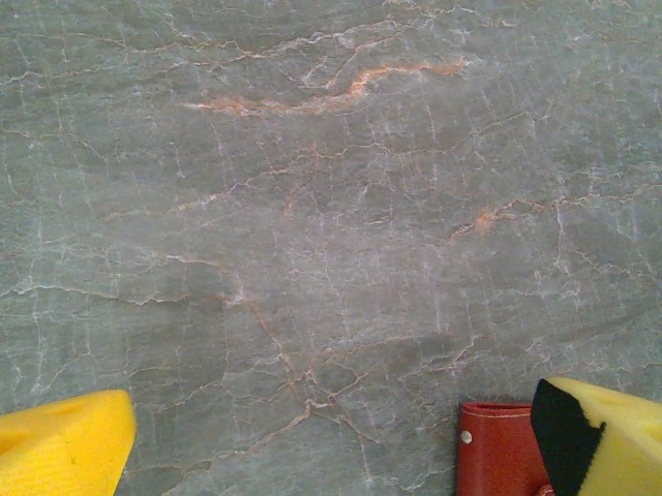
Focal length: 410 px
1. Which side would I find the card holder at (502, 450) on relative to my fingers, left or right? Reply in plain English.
I'd say right.
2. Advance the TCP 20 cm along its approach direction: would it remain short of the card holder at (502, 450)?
No.
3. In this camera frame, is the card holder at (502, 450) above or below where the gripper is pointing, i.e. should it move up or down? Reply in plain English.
The answer is down.
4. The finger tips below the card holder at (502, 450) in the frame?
No.
